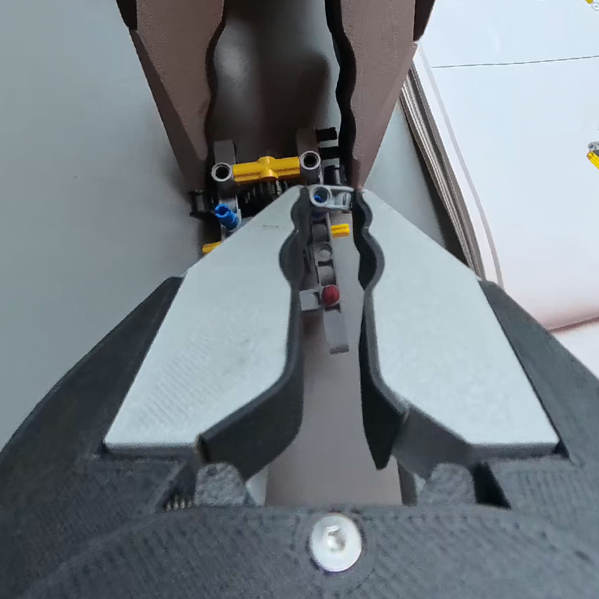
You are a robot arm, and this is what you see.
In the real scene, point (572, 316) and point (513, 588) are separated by 15.7 centimetres, point to point.
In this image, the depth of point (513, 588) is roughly 5.0 centimetres.
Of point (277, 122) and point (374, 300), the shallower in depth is point (374, 300).
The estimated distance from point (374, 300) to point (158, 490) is 5.0 centimetres.
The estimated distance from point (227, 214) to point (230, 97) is 6.0 centimetres.
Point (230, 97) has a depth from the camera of 17.8 centimetres.
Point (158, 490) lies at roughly 6.4 centimetres from the camera.
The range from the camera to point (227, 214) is 15.3 centimetres.
